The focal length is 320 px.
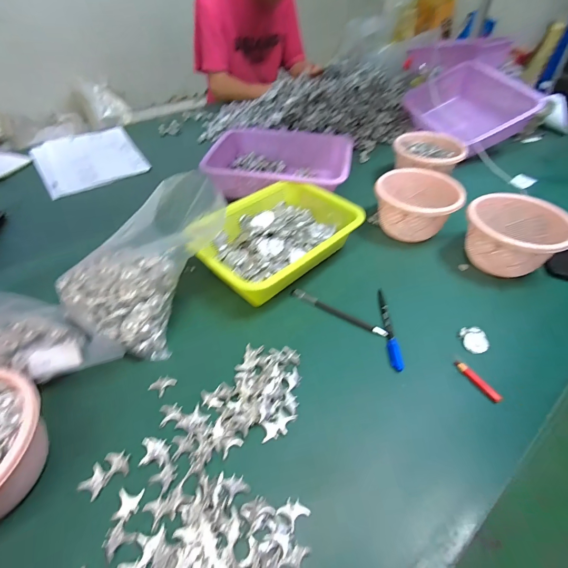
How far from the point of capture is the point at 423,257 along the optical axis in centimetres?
57.1

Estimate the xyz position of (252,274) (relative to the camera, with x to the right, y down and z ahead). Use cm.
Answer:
(-5.0, -1.6, 50.9)

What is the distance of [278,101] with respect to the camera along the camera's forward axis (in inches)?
32.48

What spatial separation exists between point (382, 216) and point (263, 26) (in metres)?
0.87

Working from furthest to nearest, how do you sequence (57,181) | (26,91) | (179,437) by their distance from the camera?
(26,91)
(57,181)
(179,437)

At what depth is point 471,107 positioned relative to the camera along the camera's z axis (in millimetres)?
918

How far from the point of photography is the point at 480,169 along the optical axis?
757mm

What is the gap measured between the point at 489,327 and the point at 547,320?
0.10 metres

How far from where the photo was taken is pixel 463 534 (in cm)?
29.6

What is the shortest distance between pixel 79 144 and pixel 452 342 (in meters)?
0.99

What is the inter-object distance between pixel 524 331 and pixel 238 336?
1.345 feet

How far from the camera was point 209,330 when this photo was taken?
466mm

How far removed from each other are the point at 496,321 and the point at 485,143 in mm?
488

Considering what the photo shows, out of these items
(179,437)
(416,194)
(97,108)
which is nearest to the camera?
(179,437)

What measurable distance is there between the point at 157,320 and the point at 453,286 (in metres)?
0.46

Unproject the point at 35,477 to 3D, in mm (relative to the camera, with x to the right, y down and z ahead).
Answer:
(-253, 197, 325)

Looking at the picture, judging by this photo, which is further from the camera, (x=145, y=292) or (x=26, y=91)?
(x=26, y=91)

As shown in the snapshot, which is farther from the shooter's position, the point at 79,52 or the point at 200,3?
the point at 79,52

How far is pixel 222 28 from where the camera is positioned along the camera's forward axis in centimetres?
101.8

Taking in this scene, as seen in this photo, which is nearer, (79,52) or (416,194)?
(416,194)

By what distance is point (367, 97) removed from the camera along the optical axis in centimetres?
88.9

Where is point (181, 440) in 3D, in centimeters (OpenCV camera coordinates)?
(-11.4, 17.4, 35.6)

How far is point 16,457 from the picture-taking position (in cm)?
27.3
